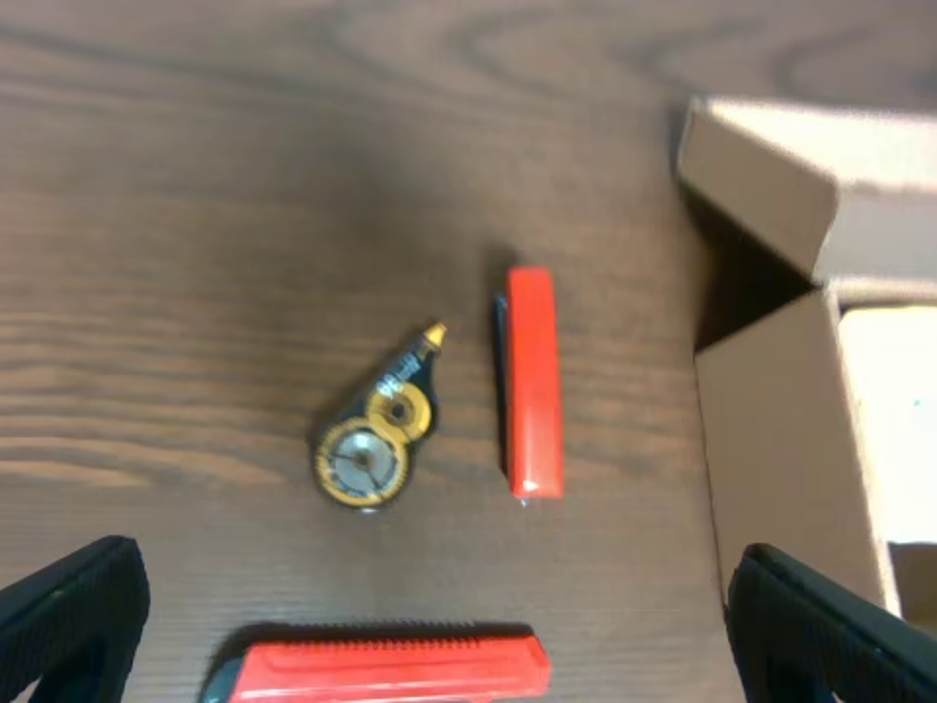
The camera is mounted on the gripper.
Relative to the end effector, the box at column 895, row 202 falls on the right.
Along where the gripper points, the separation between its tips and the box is 27.4 centimeters.
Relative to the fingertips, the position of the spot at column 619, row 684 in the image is lower.
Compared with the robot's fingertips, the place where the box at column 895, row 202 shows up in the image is higher.
